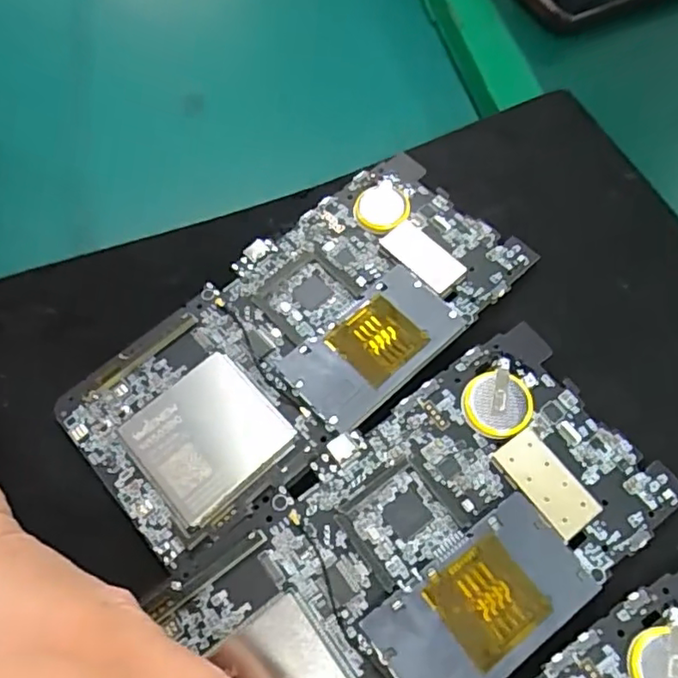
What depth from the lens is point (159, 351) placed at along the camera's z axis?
20.3cm

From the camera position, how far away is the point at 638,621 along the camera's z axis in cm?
16.1

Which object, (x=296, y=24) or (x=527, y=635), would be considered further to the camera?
(x=296, y=24)

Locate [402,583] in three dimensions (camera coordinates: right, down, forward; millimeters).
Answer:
(17, 67, 169)

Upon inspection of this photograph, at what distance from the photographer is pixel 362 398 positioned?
19.0 cm

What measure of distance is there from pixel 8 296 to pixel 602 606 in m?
0.217

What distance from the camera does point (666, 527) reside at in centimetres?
17.2

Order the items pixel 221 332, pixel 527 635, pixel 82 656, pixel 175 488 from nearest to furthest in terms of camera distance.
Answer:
pixel 82 656
pixel 527 635
pixel 175 488
pixel 221 332

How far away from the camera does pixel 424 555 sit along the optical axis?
0.171 meters

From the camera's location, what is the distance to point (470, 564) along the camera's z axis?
16.7cm

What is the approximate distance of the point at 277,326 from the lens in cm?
20.7

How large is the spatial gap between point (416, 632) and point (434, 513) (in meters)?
0.031

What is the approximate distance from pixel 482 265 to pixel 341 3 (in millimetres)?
265

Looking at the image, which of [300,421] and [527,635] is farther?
[300,421]

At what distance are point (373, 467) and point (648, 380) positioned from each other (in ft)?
0.316

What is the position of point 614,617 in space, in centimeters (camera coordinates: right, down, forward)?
(7.3, 7.3, 16.2)

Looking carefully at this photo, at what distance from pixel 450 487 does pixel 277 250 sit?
4.02 inches

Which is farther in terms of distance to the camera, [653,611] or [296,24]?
[296,24]

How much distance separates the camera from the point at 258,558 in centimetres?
17.2

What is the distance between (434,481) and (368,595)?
36mm

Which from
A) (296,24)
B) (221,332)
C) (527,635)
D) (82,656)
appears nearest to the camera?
(82,656)

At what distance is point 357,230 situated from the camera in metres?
0.222

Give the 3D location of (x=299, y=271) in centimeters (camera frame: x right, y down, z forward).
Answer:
(-1.4, -2.4, 21.6)
